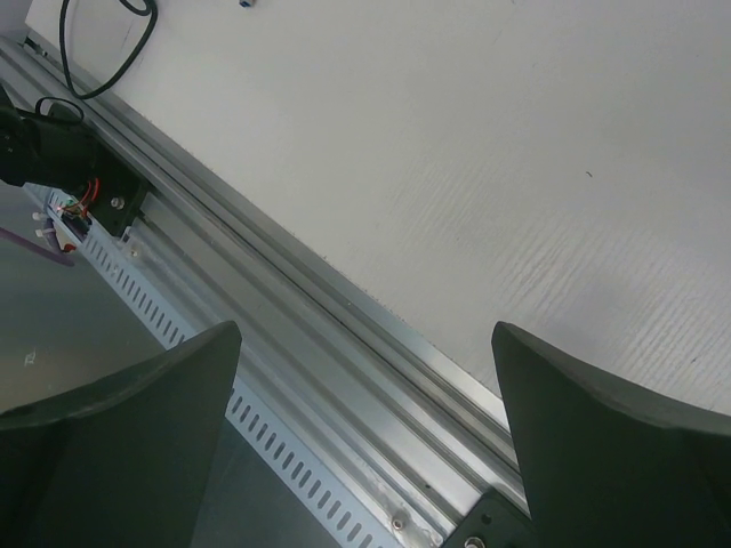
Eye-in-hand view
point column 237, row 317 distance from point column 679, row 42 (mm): 363
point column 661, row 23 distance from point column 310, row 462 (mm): 376
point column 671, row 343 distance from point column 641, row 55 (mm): 170
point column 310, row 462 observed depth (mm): 348
